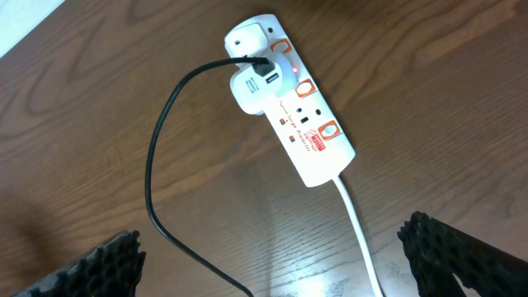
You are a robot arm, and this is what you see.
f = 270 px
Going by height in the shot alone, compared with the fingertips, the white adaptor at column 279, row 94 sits higher.
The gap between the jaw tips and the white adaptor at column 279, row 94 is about 20.1 centimetres.
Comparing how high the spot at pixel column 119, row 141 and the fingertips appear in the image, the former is higher.
